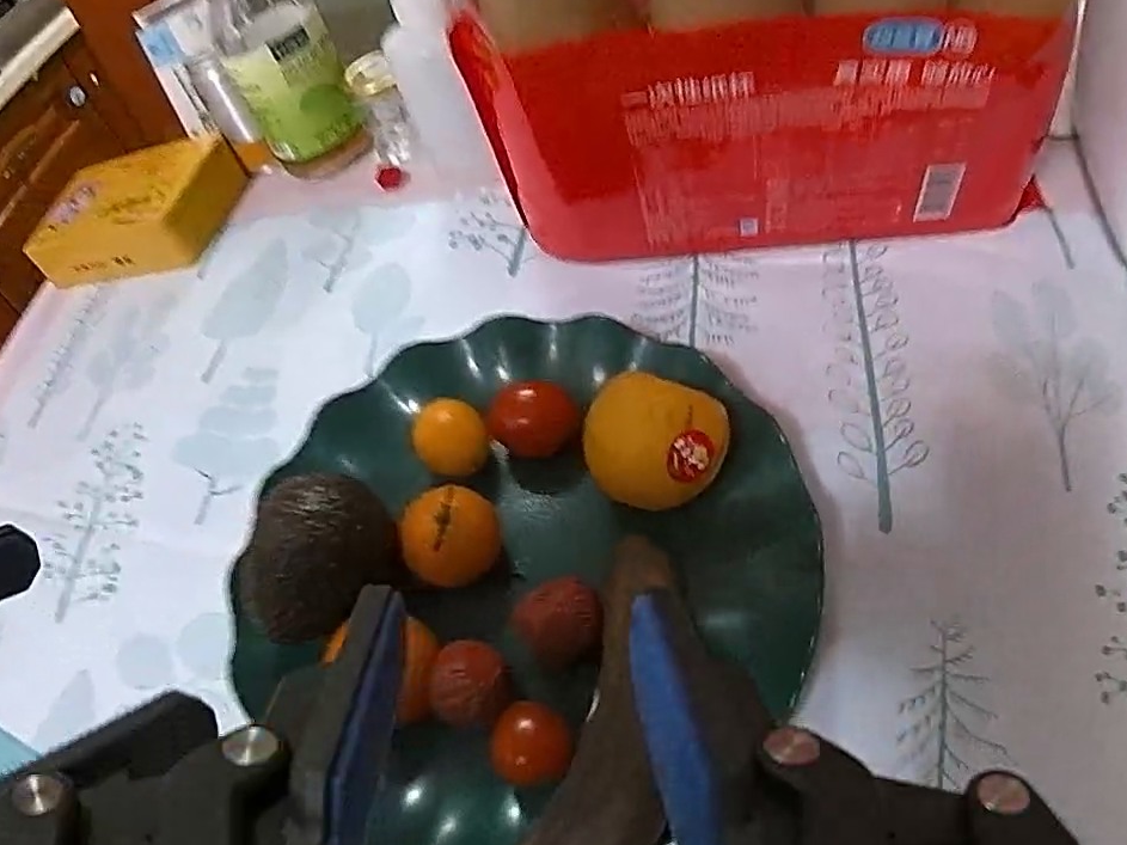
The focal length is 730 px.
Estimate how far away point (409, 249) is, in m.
0.431
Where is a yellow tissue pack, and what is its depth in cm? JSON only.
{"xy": [145, 210], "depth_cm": 46.2}
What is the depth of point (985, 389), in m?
0.286
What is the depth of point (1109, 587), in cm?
22.2
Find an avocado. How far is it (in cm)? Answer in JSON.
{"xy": [324, 530], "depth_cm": 27.0}
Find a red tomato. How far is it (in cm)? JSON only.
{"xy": [530, 416], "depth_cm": 30.7}
